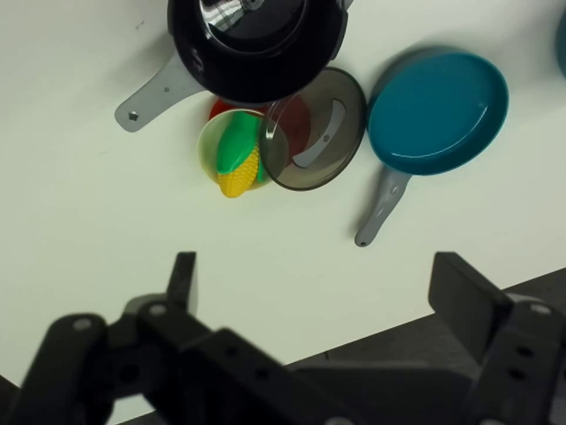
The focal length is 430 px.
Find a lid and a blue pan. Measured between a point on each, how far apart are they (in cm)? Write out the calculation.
Lid: at (312, 124), depth ≈ 37.7 cm
Blue pan: at (438, 108), depth ≈ 39.3 cm
Difference in the image plane ≈ 11.9 cm
Depth difference = 39.3 - 37.7 = 1.6 cm
Total distance = √(difference in the image plane² + depth difference²) = √(11.9² + 1.6²) = 12.0 cm
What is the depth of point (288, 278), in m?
0.53
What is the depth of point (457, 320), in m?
0.14
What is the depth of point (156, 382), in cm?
11.8
